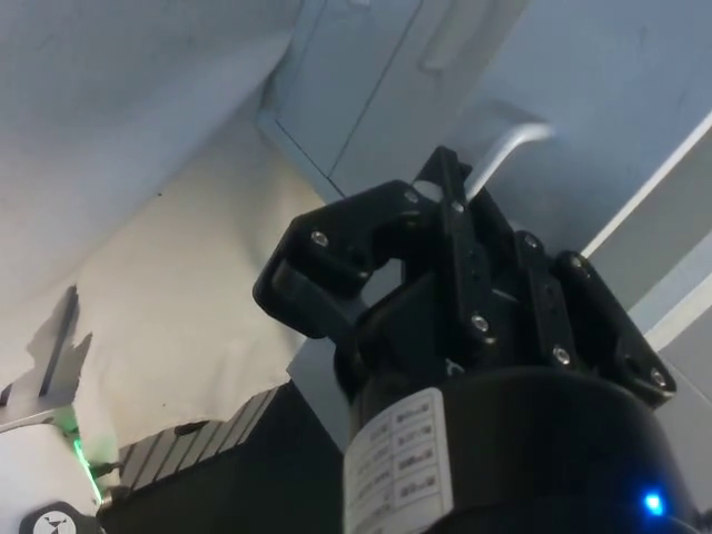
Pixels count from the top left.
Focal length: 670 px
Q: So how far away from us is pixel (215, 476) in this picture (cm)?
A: 113.9 cm from the camera.
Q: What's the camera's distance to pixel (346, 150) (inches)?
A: The depth is 20.3 in.
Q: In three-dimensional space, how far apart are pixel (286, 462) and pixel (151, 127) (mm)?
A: I'd say 793 mm.
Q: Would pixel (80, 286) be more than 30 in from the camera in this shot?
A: no
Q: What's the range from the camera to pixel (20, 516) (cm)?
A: 62.7 cm, roughly.
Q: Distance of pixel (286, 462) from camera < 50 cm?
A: no
